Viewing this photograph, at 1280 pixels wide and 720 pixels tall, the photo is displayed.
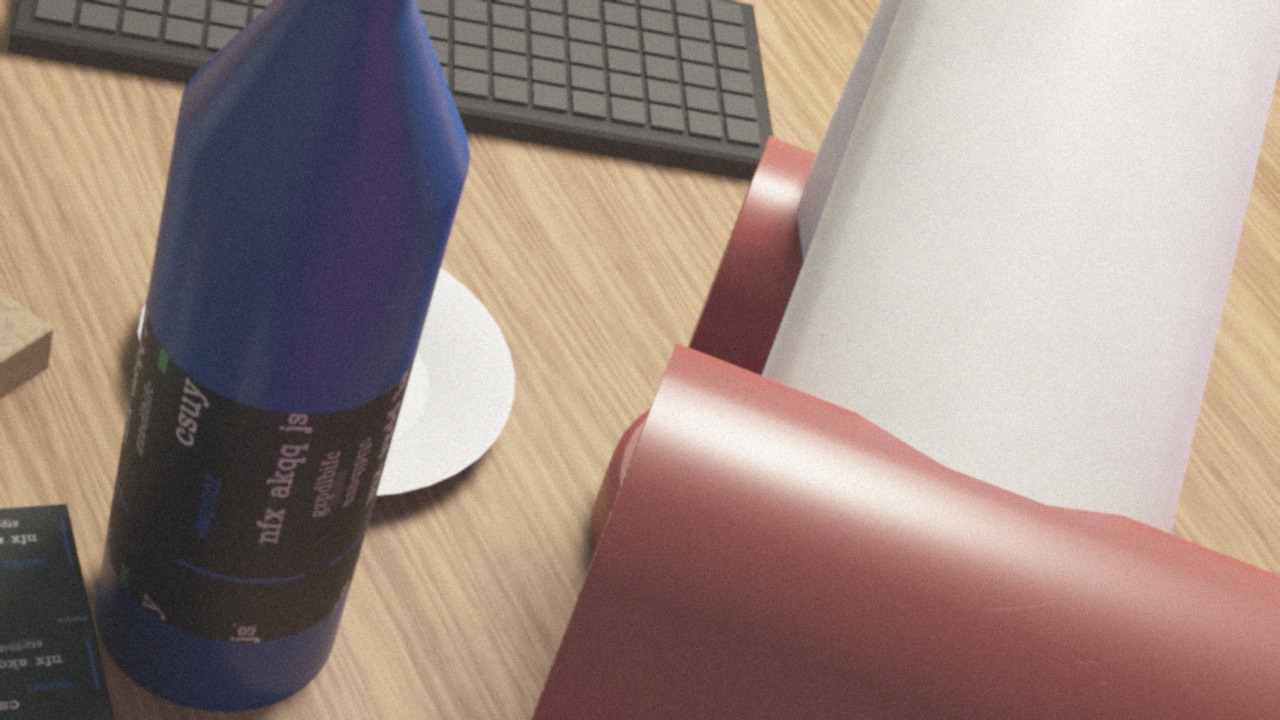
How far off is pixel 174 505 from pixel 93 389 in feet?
0.57

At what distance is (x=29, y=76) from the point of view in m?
1.05

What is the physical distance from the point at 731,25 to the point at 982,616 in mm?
852

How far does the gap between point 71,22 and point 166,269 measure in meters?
0.37

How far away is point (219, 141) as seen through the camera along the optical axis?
68.0cm

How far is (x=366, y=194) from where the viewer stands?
0.68 m

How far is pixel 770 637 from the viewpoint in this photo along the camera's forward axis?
35.8 cm

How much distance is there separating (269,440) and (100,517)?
171 millimetres

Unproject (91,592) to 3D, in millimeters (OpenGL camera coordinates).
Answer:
(-199, -84, -857)

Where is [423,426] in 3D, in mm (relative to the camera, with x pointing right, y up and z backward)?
(-87, -27, -951)

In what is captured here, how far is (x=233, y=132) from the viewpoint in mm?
677

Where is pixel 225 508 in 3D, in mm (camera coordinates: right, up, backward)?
(-134, -48, -761)

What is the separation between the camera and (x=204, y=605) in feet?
2.61

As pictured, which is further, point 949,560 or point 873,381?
point 873,381

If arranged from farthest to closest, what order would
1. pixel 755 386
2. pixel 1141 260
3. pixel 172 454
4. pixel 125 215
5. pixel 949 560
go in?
pixel 125 215, pixel 172 454, pixel 1141 260, pixel 755 386, pixel 949 560

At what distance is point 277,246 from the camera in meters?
0.68

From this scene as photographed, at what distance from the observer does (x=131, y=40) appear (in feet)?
3.48

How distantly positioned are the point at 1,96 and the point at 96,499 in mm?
234

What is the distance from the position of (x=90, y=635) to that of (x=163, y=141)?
332 millimetres

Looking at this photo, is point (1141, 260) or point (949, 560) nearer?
point (949, 560)

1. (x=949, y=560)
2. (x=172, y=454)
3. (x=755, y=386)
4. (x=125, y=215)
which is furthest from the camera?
(x=125, y=215)

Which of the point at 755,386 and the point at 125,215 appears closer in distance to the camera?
the point at 755,386

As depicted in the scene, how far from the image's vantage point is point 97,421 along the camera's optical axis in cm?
91.5
